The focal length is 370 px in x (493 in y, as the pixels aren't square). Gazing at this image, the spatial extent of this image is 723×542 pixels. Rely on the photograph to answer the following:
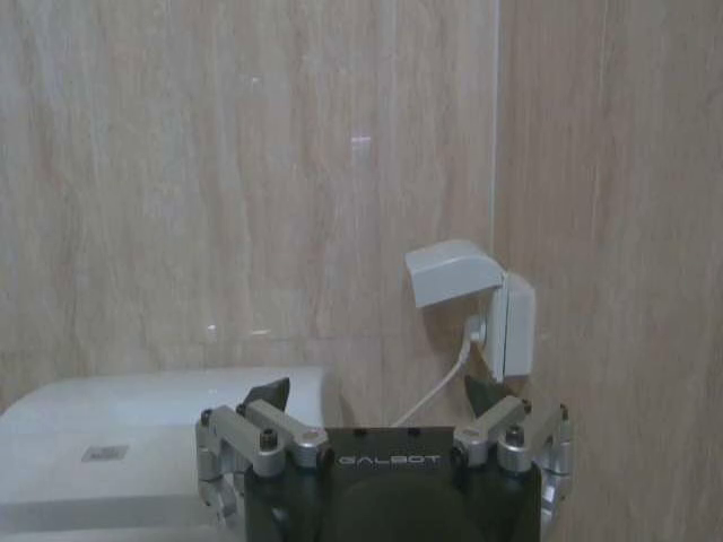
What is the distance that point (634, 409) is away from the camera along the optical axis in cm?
29.6

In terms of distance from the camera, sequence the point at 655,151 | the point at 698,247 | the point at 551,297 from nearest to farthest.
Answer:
the point at 698,247 < the point at 655,151 < the point at 551,297

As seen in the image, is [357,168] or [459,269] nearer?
[459,269]

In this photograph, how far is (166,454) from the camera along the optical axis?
363mm

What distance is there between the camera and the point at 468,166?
22.81 inches

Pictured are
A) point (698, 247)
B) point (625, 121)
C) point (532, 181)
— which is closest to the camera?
point (698, 247)

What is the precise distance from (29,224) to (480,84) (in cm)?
73.3

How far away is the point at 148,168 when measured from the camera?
0.568m

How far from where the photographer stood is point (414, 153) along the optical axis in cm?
57.5

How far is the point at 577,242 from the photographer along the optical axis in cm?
37.0

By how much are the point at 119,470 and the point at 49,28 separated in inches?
20.46

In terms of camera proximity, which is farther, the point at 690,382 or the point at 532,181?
the point at 532,181

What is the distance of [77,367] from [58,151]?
0.870 feet

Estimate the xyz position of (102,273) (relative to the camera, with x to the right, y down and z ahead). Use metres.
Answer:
(-0.427, -0.003, 0.591)

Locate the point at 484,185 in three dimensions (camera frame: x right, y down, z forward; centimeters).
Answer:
(19.1, -10.9, 58.3)

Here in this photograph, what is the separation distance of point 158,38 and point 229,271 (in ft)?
0.918

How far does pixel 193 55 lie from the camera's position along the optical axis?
54.7cm

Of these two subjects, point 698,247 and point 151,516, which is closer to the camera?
point 698,247

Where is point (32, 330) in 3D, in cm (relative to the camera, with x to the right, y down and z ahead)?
(-55.1, 6.8, 60.2)

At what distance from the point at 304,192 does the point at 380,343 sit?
0.732 ft

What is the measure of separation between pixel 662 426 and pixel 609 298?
0.088 m

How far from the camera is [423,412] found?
24.68 inches

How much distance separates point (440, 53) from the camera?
560mm
